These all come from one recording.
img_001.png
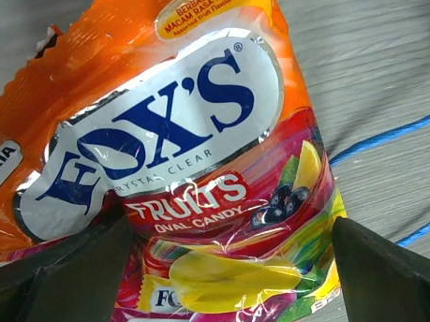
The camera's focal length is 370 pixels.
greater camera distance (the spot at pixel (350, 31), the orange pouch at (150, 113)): the spot at pixel (350, 31)
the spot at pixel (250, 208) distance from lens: 11.5 cm
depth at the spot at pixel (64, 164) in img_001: 10.5 cm
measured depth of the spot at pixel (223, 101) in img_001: 10.0 cm
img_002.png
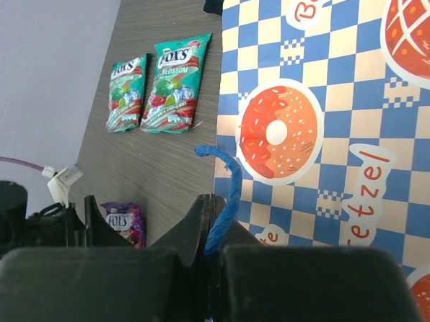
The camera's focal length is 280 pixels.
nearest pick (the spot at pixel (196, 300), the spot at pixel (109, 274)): the spot at pixel (109, 274)
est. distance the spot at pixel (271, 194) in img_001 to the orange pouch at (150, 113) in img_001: 4.4 cm
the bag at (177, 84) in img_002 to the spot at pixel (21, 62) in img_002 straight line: 45.2 cm
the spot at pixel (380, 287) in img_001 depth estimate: 9.6 cm
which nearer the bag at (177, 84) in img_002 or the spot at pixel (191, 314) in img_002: the spot at pixel (191, 314) in img_002
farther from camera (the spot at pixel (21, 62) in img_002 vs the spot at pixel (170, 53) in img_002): the spot at pixel (21, 62) in img_002
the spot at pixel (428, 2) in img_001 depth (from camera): 13.2 cm
